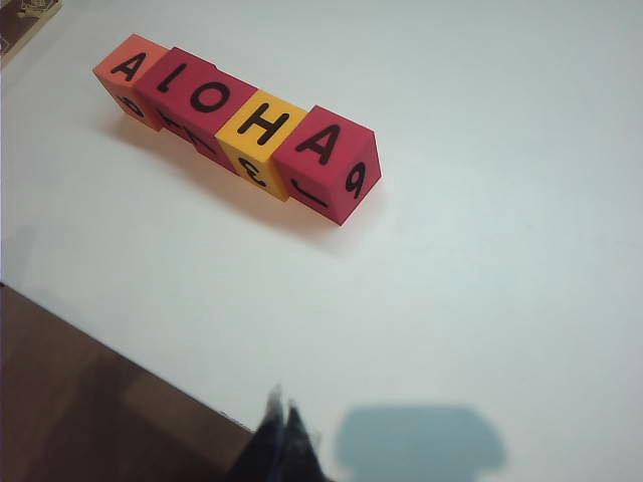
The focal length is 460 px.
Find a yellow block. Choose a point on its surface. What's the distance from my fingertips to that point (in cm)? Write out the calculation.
Where the fingertips would meet: pixel (284, 417), depth ~ 9.6 cm
Yellow block: pixel (264, 121), depth ~ 32.0 cm
Forward = object depth - fingertip depth = 32.0 - 9.6 = 22.4 cm
Right of the fingertips ~ -3.5 cm
Down from the fingertips ~ -12.0 cm
Straight-line distance = sqrt(forward**2 + right**2 + down**2) = sqrt(22.4**2 + (-3.5)**2 + (-12.0)**2) = 25.7 cm
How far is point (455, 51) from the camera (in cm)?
38.3
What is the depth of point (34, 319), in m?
1.258
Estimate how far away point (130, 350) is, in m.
0.314
